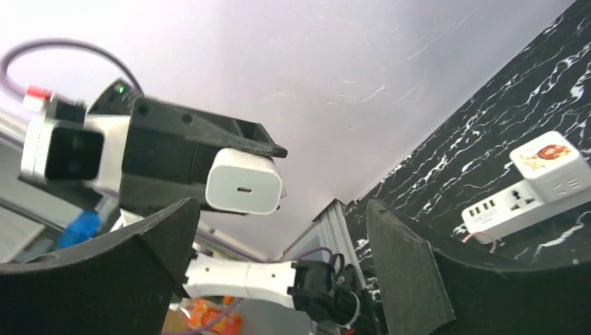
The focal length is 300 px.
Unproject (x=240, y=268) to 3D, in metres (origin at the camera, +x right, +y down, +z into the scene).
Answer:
(-0.097, 0.171, 0.529)

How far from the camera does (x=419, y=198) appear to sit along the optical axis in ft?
1.958

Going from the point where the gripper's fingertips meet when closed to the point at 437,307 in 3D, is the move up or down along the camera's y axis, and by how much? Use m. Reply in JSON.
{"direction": "down", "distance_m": 0.017}

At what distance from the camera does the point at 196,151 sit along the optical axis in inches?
9.77

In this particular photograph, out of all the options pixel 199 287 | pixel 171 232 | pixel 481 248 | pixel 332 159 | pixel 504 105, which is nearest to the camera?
pixel 171 232

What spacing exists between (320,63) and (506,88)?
36.7 cm

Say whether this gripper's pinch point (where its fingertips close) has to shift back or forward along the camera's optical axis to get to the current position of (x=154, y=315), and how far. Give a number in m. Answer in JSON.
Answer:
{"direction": "back", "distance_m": 0.045}

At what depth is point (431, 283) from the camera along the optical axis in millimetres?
79

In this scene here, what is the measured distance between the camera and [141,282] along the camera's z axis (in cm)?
9.5

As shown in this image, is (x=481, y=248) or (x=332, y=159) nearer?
(x=481, y=248)

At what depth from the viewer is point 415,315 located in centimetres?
9.0

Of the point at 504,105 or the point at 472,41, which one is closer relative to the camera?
the point at 504,105

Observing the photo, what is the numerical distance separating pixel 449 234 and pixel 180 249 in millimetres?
485

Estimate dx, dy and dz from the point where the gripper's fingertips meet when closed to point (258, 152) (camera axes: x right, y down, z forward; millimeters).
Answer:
(-18, -30, 54)

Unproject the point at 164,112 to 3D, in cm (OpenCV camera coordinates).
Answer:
(-9.7, -4.3, 22.3)

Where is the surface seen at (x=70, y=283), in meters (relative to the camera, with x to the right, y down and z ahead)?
(-0.049, 0.025, 0.065)

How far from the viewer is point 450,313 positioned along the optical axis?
0.070 metres

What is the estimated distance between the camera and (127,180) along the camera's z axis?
223mm

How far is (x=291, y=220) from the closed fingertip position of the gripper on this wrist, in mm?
717

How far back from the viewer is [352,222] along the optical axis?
28.72 inches

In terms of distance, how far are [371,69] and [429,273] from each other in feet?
2.124

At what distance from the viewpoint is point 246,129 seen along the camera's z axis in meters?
0.261

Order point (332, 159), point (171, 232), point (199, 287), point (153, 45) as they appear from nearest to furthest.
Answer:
1. point (171, 232)
2. point (199, 287)
3. point (153, 45)
4. point (332, 159)

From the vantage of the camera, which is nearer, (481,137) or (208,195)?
(208,195)

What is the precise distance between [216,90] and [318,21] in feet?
0.848

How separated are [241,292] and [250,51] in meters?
0.470

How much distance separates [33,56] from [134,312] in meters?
0.753
